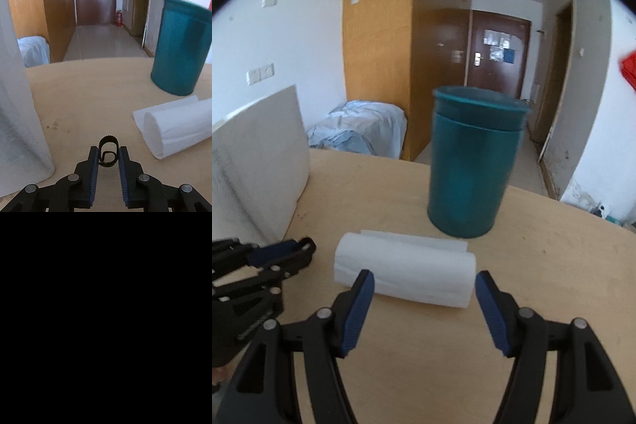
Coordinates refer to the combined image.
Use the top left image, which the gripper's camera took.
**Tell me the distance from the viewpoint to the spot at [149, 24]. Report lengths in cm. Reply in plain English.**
The spot at [149, 24] appears at a camera distance of 172.9cm.

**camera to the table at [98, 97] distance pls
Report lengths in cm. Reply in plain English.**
Seen from the camera, the table at [98, 97] lies at a depth of 20.3cm.

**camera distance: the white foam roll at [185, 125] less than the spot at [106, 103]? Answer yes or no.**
Yes.

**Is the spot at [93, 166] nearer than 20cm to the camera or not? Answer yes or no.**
Yes.

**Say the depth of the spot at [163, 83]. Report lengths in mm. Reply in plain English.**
From the viewpoint of this photo, the spot at [163, 83] is 212mm away.

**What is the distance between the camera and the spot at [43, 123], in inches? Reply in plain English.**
In this image, the depth of the spot at [43, 123] is roughly 6.7in.

